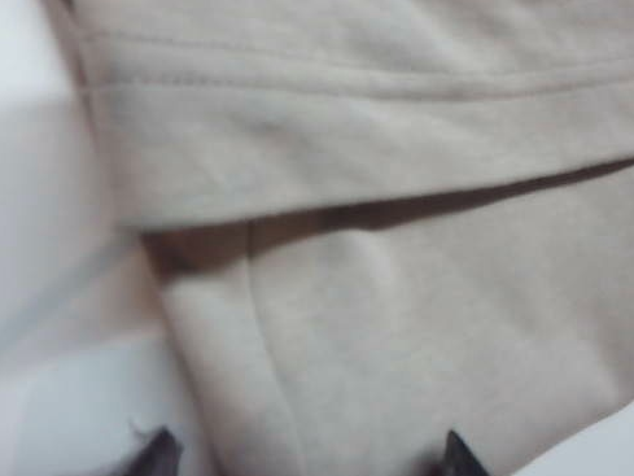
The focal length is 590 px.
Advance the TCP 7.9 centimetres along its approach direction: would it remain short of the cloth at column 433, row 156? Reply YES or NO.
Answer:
NO.
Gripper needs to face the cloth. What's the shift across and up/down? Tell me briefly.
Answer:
2.4 centimetres right and 3.1 centimetres up should do it.
